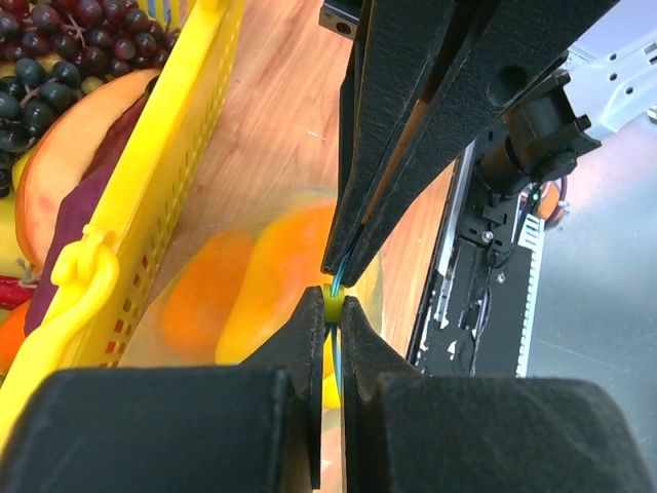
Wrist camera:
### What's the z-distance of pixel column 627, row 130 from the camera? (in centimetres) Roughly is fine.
Somewhere near 62 centimetres.

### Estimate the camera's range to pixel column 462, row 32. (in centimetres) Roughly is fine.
About 9 centimetres.

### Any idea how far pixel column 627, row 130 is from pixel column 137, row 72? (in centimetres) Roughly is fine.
They're about 69 centimetres apart.

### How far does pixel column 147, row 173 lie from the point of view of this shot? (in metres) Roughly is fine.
The depth is 0.16 metres.

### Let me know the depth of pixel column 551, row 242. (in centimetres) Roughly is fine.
Around 51 centimetres.

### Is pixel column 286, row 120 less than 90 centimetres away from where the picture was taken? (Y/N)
Y

